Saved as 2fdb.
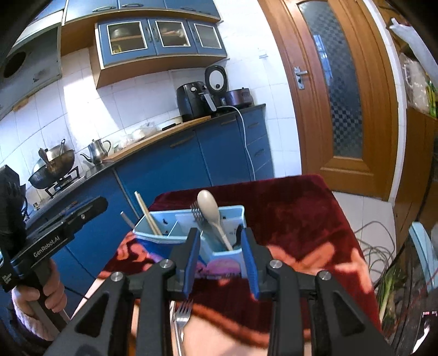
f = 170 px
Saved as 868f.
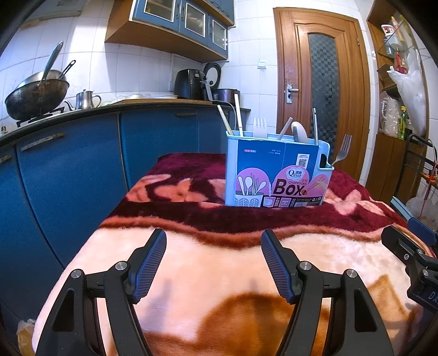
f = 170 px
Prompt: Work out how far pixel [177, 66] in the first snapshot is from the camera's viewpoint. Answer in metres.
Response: 1.110 m

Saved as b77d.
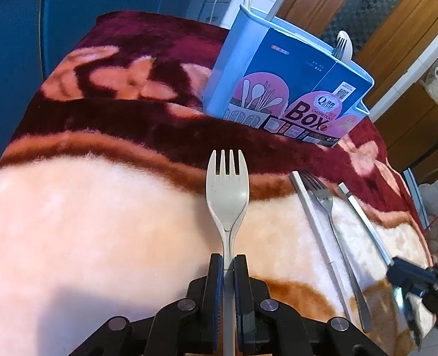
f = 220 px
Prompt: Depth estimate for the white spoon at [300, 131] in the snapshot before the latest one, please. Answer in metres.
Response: 0.263 m

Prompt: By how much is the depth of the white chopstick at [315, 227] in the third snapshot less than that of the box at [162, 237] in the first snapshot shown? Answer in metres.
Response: 0.056 m

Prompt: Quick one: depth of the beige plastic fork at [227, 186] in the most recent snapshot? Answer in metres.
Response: 0.136 m

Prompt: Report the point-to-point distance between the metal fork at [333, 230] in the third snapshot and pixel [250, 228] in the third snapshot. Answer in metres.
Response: 0.088 m

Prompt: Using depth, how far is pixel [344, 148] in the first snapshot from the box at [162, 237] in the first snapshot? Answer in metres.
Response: 1.351 m

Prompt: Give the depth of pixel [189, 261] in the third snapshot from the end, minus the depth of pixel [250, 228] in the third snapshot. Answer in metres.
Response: -0.075 m

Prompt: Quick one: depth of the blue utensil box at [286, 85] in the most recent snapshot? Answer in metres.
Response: 0.184 m

